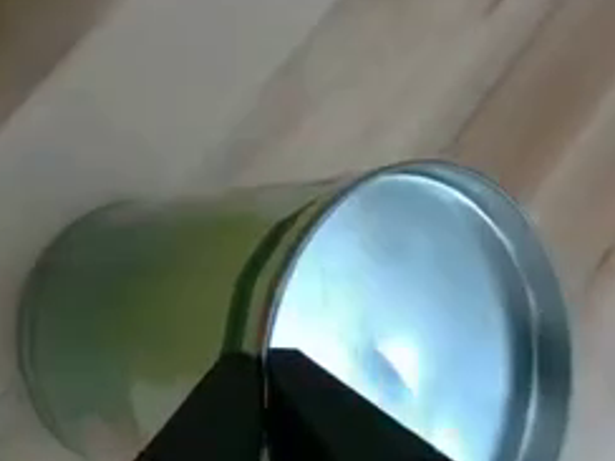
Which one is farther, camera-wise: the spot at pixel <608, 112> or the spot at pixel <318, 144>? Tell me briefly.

The spot at pixel <608, 112> is more distant.

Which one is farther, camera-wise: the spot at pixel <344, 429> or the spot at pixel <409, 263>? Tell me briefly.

The spot at pixel <409, 263> is more distant.

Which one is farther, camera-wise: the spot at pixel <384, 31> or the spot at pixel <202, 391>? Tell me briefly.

The spot at pixel <384, 31> is more distant.

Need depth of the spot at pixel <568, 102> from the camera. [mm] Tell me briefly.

It's roughly 268 mm from the lens.

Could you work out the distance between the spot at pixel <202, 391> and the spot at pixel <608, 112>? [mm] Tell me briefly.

Roughly 220 mm.

